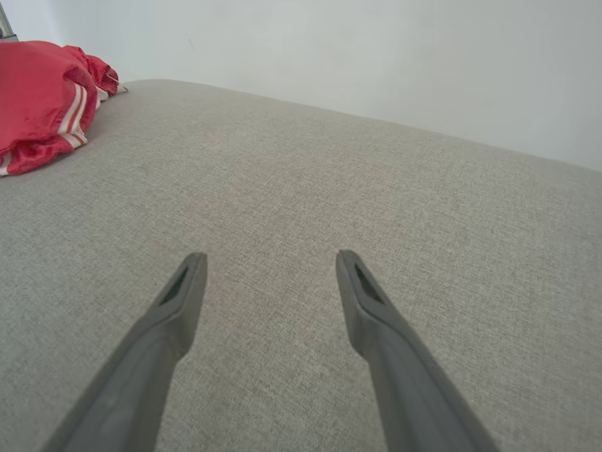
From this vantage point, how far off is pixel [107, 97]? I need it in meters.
0.434 meters.

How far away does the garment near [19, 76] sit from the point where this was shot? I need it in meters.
0.276 meters.

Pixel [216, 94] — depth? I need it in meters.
0.427 meters.

